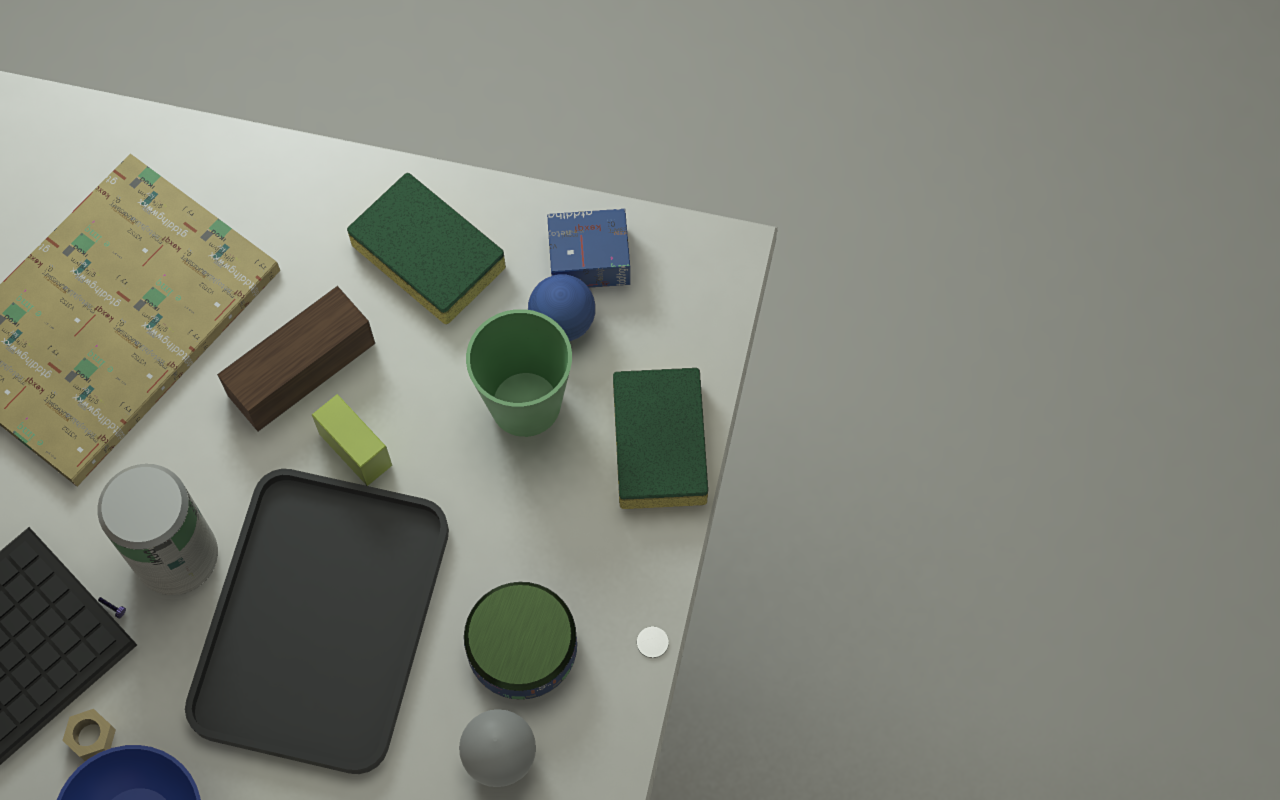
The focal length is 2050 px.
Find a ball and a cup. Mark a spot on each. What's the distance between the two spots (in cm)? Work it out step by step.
Ball: at (565, 303), depth ≈ 162.7 cm
Cup: at (520, 369), depth ≈ 165.2 cm
Gap in the image plane ≈ 6.4 cm
Depth gap = 165.2 − 162.7 = 2.5 cm
Straight-line distance = √(gap in the image plane² + depth gap²) = √(6.4² + 2.5²) = 6.9 cm
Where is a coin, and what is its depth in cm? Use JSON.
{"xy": [652, 642], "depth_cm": 157.4}
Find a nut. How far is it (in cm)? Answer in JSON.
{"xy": [79, 725], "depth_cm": 154.1}
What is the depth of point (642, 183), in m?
2.43
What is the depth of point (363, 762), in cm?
152.6
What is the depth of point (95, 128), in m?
1.75
